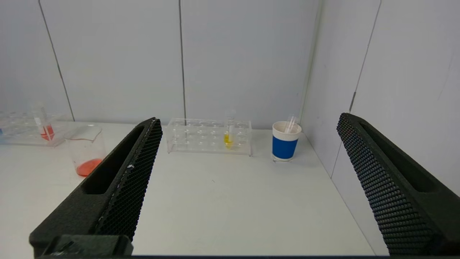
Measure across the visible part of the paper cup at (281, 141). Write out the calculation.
Actual size ≈ 6.4 cm
Opposite edges: (272, 141), (297, 141)
Apparent size = 297 - 272 = 25 px
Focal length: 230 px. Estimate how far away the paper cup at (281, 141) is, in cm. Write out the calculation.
Distance = focal length × actual size / apparent size = 230 × 6.4 / 25 = 58.9 cm
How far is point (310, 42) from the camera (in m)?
0.710
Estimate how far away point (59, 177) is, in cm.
54.6
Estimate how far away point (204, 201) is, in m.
0.500
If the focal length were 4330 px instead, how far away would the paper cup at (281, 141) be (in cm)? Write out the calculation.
Distance = focal length × actual size / apparent size = 4330 × 6.4 / 25 = 1108.5 cm
